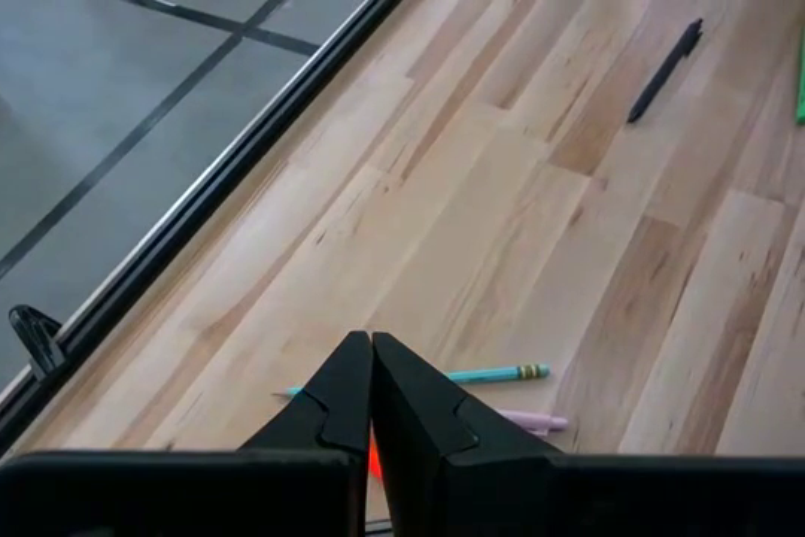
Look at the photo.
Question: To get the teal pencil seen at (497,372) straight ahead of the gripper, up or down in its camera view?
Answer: down

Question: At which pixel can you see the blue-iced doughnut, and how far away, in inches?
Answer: I don't see the blue-iced doughnut anywhere in the frame.

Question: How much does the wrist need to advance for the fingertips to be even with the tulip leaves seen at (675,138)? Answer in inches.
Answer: I can't find the tulip leaves in this picture.

